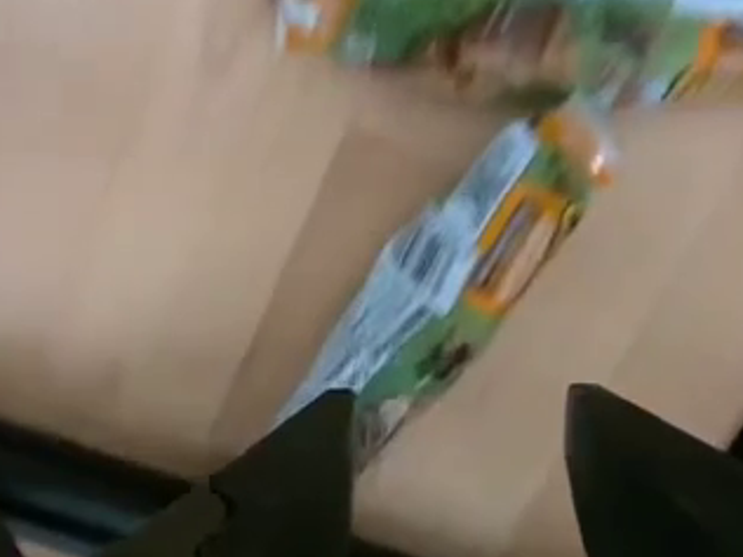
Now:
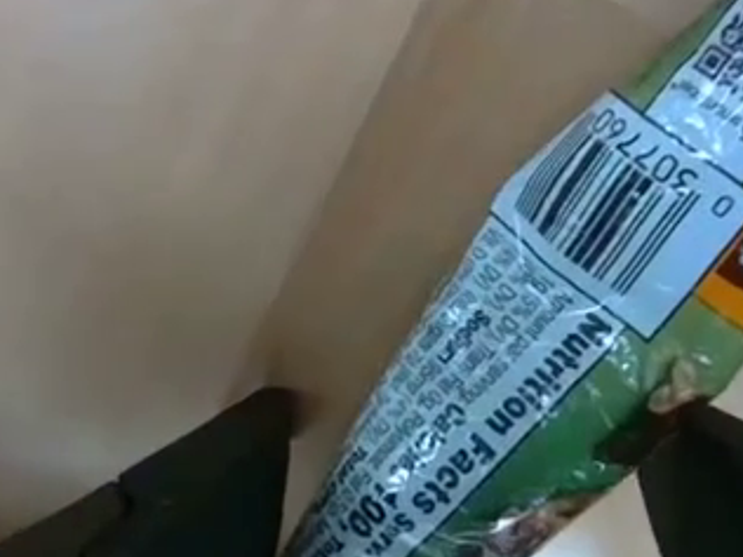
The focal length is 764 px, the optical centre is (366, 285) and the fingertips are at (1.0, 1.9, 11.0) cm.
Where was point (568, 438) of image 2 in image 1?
[404, 364]
